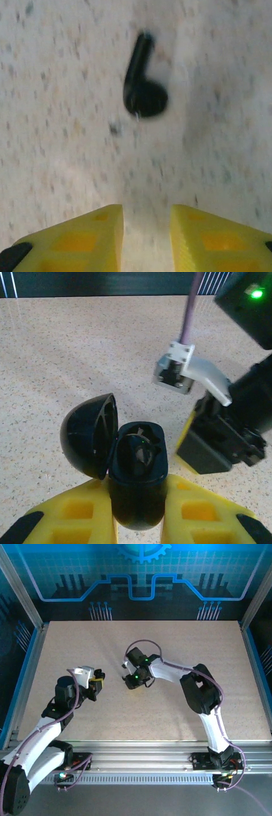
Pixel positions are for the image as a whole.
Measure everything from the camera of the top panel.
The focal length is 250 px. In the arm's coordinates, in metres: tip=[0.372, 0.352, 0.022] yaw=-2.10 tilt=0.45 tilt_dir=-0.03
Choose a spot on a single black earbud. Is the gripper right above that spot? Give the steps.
Single black earbud: pixel (143, 85)
Going straight down, the gripper lands at: (151, 206)
Gap right in the picture ≈ -0.001 m
Gap up in the picture ≈ 0.049 m
Picture right, in the arm's axes = (cos(yaw), sin(yaw)) = (cos(-2.10), sin(-2.10)) = (-0.505, -0.863)
Picture up, in the arm's axes = (-sin(yaw), cos(yaw)) = (0.863, -0.505)
Move = gap right × picture right + gap up × picture up = -0.001 × (-0.505, -0.863) + 0.049 × (0.863, -0.505) = (0.043, -0.024) m
New position = tip + move = (0.372, 0.352) + (0.043, -0.024) = (0.415, 0.328) m
Distance to move = √(0.043² + (-0.024)²) = 0.049 m
Lined up (within 0.02 m)? 0.049 ≥ 0.02, so no
